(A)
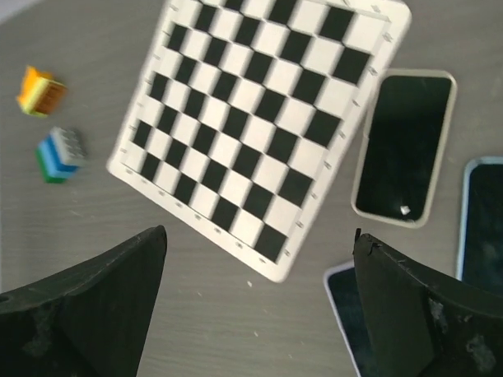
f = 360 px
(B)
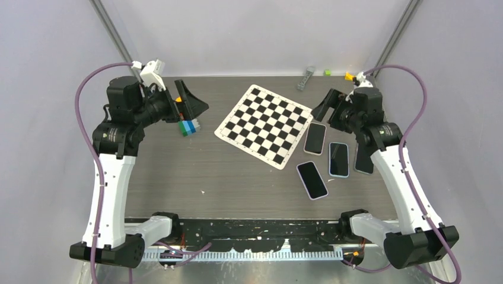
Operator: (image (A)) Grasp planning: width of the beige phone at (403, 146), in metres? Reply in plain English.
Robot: Close to 0.079 m.
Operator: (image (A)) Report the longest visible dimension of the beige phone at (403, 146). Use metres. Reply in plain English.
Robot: It measures roughly 0.157 m.
